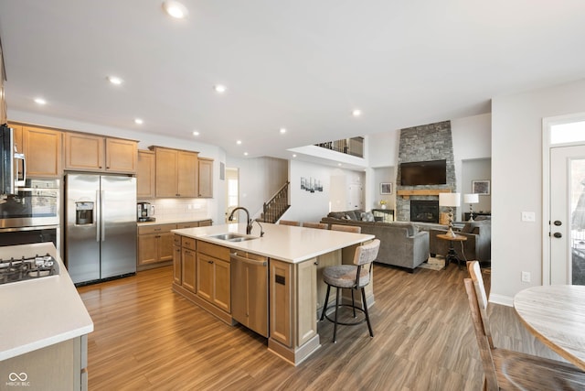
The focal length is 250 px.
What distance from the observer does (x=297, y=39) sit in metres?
2.08

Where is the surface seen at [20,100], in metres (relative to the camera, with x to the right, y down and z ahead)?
(-3.68, -1.29, 3.38)

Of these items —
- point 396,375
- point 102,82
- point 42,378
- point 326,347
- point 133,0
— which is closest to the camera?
point 42,378

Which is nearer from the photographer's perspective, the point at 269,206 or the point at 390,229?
the point at 390,229

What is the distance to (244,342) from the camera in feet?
8.14

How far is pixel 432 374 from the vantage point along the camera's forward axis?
2035 millimetres

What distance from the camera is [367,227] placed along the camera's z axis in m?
5.27

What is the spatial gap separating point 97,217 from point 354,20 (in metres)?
4.57

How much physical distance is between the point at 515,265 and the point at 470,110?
7.40 feet

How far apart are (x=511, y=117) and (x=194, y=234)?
440 centimetres

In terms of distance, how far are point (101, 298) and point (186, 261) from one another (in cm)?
133

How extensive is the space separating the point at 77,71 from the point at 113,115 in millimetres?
1543

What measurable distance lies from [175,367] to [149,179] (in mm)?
3898

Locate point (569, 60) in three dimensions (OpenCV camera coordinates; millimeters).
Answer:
(2685, -1305, 2428)

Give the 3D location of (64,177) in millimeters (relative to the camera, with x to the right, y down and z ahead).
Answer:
(-3595, -288, 3941)

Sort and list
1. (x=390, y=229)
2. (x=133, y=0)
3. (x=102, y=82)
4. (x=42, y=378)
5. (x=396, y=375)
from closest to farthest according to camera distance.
(x=42, y=378), (x=133, y=0), (x=396, y=375), (x=102, y=82), (x=390, y=229)

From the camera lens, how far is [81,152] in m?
4.07

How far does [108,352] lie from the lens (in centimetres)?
232

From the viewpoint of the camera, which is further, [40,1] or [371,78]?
[371,78]

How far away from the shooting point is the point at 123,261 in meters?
4.35

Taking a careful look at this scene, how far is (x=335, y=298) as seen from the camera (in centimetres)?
323

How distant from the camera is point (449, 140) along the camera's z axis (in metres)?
8.98

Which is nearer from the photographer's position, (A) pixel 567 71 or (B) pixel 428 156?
(A) pixel 567 71
